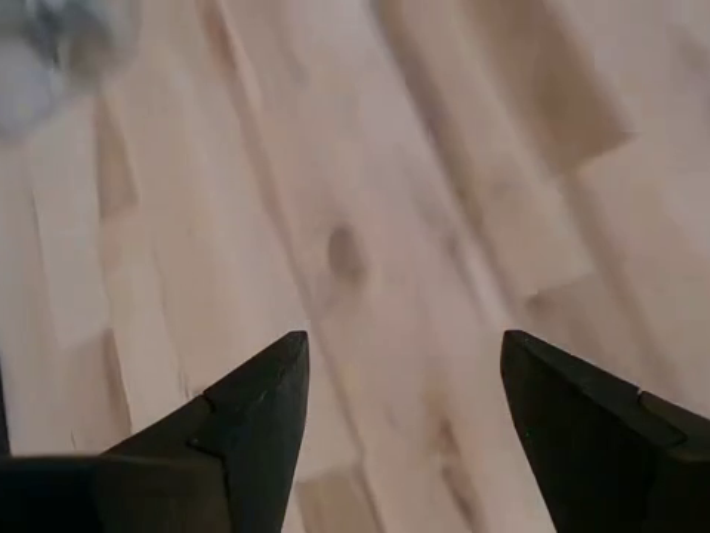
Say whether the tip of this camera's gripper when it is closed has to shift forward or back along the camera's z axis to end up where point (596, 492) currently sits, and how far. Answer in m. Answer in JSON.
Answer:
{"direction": "back", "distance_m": 0.038}

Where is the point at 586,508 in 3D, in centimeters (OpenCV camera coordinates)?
(3.6, 3.8, 7.3)

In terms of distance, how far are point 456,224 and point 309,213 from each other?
82 mm

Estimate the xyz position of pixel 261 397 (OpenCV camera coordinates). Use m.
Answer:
(-0.014, 0.020, 0.073)

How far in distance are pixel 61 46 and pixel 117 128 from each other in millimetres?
95

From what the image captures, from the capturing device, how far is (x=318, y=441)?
24.4 centimetres

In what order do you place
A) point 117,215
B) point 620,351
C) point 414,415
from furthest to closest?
1. point 117,215
2. point 414,415
3. point 620,351

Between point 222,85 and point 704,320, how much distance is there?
11.47 inches

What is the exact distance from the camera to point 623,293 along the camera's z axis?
0.693 ft

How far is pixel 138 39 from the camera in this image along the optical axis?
13.30 inches

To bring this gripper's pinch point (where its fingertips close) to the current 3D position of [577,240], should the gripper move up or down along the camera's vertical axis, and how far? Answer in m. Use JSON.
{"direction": "up", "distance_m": 0.031}

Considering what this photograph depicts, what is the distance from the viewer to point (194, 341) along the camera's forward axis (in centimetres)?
27.8

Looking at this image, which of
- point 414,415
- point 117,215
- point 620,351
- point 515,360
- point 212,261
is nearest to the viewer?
point 515,360

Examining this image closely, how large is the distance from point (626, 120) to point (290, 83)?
0.185 m

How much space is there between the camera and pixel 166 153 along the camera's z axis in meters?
0.310

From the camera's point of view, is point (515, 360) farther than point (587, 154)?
No

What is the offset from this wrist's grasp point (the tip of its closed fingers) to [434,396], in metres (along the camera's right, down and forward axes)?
(0.025, 0.044, 0.121)

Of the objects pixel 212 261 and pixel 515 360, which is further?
pixel 212 261

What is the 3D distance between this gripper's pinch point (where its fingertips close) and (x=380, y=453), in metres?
0.143

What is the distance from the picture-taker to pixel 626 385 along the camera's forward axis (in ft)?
0.252

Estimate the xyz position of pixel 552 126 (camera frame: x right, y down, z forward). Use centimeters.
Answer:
(9.8, -6.9, 23.5)

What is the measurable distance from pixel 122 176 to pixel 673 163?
317mm

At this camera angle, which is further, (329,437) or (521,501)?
(329,437)

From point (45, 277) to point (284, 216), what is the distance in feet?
0.583

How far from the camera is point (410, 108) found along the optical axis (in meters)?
0.261

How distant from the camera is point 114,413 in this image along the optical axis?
28.6cm

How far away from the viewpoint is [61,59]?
0.357m
